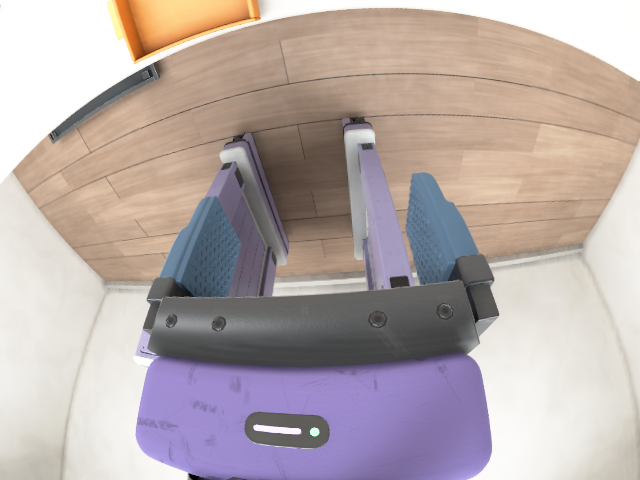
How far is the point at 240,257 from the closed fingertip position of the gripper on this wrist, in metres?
0.87

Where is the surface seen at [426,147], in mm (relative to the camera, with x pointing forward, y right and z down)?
(1051, 482, -418)

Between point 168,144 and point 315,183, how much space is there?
0.75 m

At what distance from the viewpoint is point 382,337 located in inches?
2.28

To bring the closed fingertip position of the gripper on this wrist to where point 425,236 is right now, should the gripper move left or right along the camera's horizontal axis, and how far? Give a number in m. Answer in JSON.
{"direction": "right", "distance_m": 0.046}

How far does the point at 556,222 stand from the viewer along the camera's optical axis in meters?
1.35

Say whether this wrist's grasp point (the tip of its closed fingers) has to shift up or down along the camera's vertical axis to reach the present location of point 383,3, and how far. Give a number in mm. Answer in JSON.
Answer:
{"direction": "up", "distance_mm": 226}

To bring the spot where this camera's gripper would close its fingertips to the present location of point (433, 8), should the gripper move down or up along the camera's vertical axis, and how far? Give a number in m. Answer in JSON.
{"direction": "up", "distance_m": 0.232}

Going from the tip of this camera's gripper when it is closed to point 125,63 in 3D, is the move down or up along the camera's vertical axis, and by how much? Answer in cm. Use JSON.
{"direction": "up", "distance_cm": 20.6}

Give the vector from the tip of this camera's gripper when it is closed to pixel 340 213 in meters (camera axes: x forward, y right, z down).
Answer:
(1.240, 0.112, -0.127)

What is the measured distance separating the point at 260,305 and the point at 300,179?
3.882ft

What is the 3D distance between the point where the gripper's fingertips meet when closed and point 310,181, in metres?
1.12

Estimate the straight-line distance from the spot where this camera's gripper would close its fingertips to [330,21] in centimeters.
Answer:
92.4

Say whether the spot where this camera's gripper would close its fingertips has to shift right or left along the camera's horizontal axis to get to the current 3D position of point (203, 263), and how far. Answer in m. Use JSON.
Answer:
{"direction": "left", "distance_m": 0.048}

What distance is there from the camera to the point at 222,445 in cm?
4.3

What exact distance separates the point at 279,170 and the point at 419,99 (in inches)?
27.55

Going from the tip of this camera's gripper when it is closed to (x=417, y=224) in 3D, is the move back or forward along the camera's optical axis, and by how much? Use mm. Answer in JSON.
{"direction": "back", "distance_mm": 21}

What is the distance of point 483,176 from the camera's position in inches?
44.85

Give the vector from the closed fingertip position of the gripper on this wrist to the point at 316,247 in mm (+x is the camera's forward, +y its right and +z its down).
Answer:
(1455, -19, 60)

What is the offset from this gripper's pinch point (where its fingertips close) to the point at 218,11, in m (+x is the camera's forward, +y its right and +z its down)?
(0.046, -0.102, -0.220)
